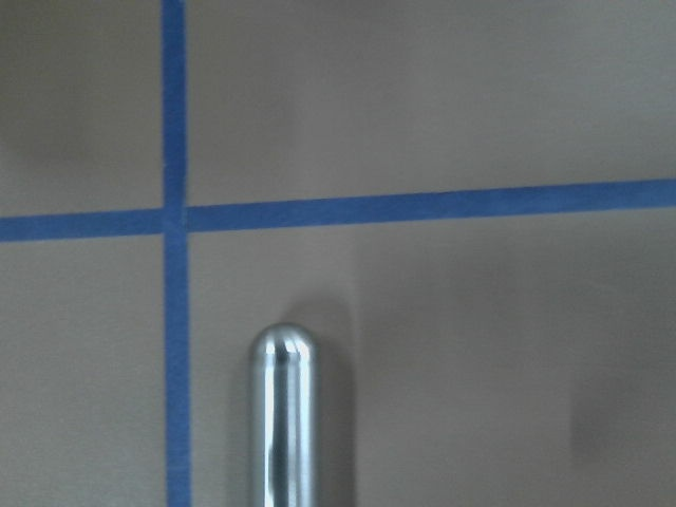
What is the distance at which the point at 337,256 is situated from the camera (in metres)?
0.180

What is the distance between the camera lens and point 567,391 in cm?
17.0

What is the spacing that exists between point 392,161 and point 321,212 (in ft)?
0.105

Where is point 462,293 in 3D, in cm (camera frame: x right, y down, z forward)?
(4.4, 1.3, 17.5)

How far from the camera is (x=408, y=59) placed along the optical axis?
179mm

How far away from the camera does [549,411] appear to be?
0.560 feet

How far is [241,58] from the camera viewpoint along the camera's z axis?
186 mm

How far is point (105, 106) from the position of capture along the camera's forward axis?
0.626 ft

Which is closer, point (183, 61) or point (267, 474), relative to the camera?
point (267, 474)

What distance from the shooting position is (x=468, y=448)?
0.173 meters

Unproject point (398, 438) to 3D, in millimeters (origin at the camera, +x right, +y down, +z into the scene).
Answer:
(21, 65, 175)

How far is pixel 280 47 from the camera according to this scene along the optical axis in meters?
0.184

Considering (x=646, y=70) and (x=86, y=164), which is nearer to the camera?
(x=646, y=70)

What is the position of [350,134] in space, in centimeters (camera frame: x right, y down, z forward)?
(0.4, -4.5, 18.1)

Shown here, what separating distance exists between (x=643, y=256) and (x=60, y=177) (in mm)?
217

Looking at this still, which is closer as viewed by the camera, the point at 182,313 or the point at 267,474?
the point at 267,474

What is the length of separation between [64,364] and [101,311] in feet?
0.084

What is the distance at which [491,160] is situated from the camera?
0.575 ft

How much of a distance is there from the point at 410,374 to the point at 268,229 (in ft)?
0.242

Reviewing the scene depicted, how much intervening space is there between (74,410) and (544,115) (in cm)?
20.6

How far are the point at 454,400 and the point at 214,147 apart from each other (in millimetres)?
128
